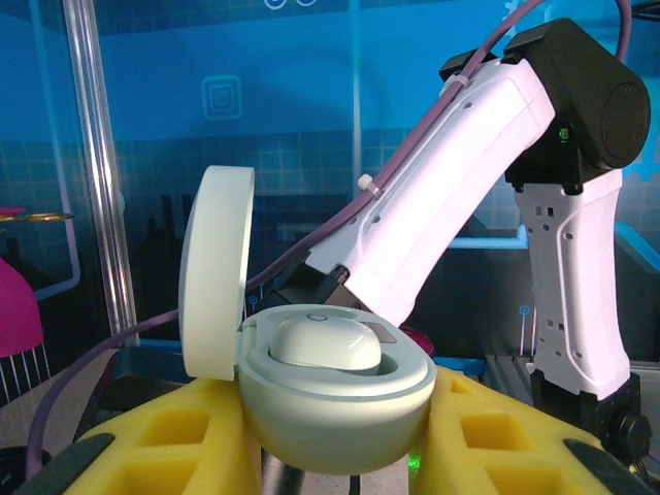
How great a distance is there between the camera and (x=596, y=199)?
28.9 centimetres

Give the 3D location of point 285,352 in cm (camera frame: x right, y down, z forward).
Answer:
(-0.8, 1.9, 7.2)

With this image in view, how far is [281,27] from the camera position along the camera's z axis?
2.233 ft

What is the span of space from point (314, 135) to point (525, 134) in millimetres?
494

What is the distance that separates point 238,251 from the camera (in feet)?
0.202

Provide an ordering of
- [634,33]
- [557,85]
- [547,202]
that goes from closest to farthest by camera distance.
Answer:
[557,85] < [547,202] < [634,33]

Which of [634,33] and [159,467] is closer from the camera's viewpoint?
[159,467]

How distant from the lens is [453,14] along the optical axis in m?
0.627

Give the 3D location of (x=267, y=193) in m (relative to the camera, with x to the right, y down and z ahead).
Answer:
(-0.115, -0.099, 0.744)

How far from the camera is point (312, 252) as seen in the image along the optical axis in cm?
25.7

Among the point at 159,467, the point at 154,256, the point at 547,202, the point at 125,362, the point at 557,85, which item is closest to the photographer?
the point at 159,467

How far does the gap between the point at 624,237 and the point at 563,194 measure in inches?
18.15

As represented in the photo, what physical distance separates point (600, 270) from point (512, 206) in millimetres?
365

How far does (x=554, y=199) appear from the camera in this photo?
11.94 inches

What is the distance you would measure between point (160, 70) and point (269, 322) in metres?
0.791

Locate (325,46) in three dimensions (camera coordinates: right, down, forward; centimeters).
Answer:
(-0.8, -33.7, 67.3)

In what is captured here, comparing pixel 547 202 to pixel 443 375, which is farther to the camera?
pixel 547 202

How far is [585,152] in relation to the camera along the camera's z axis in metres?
0.270

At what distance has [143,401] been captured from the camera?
191 millimetres

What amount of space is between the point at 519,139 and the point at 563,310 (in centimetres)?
16.3

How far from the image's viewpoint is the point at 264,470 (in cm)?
21.1

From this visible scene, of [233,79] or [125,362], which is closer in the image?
[125,362]

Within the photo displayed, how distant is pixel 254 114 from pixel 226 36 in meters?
0.142
